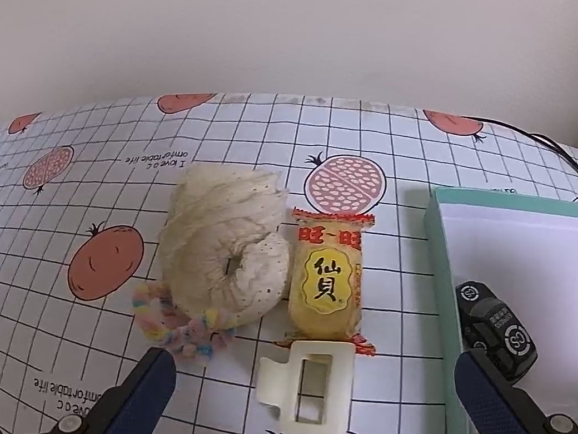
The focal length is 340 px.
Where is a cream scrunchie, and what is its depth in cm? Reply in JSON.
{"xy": [226, 251], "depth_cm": 20.8}
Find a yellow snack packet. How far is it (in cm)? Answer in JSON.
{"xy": [327, 287], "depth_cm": 18.8}
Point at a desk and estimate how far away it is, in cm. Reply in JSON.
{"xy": [37, 318], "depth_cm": 19.7}
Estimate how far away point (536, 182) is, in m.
0.279
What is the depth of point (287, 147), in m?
0.287
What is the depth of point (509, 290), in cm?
21.4
